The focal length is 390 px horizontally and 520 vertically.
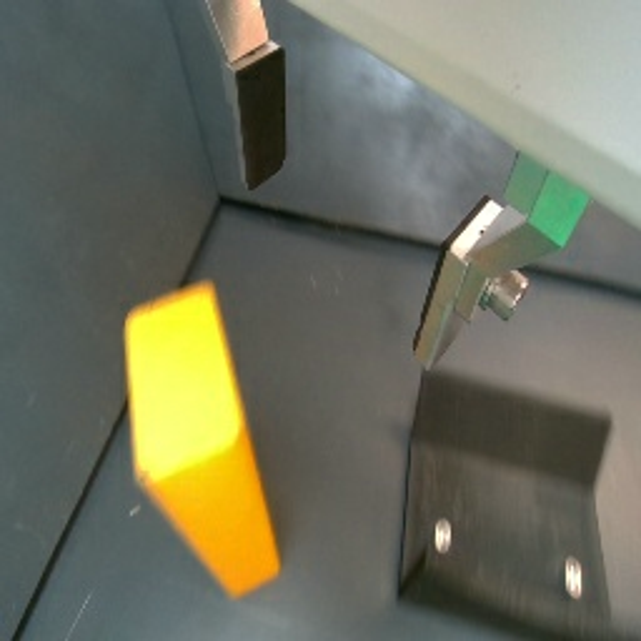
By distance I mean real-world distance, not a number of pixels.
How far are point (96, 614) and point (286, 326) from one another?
192 mm

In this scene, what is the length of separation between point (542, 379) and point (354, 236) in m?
0.18

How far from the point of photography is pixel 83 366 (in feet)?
0.89

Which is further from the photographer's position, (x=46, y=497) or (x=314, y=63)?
(x=314, y=63)

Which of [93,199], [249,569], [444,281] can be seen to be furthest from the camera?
[93,199]

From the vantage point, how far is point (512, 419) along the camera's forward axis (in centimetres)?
25.7

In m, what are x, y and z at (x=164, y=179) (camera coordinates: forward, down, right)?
(0.345, -0.096, -0.131)

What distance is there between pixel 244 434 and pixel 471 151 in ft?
0.99

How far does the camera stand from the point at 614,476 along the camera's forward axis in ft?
0.87

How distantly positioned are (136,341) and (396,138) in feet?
0.94

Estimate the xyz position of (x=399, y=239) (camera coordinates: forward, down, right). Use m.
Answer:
(0.370, -0.060, 0.082)

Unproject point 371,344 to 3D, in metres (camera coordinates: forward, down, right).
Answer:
(0.317, 0.013, 0.048)

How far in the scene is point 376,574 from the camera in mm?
240

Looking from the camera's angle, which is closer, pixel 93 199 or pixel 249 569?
pixel 249 569

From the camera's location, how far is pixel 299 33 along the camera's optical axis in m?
0.35

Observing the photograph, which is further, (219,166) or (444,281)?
(219,166)

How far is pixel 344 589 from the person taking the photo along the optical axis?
0.24 metres

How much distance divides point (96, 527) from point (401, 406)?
0.713 feet

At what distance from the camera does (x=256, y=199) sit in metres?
0.38

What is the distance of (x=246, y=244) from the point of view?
0.37 meters

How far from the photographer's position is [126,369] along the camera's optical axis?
0.955 feet

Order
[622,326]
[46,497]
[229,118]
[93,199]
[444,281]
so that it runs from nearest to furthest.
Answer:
1. [444,281]
2. [46,497]
3. [93,199]
4. [622,326]
5. [229,118]

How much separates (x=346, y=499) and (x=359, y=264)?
161mm
